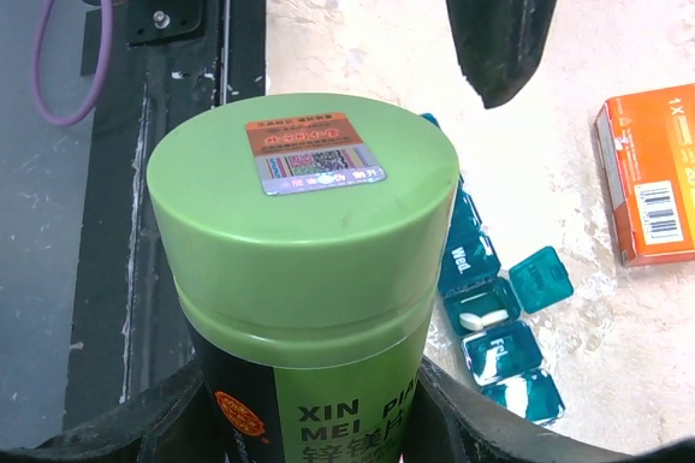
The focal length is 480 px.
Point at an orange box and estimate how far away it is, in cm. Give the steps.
Position in the image: (653, 174)
Edges: (644, 91), (644, 265)
Size in the image = 265 - 91 = 174 px
True size ~ 10.2 cm
Depth = focal length * true size / size in the image = 480 * 10.2 / 174 = 28.1 cm
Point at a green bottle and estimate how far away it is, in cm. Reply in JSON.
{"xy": [310, 302], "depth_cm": 6.6}
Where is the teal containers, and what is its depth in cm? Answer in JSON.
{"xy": [491, 313], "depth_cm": 28.2}
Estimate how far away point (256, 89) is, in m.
0.368
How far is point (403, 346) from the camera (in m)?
0.082
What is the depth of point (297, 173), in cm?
7.0
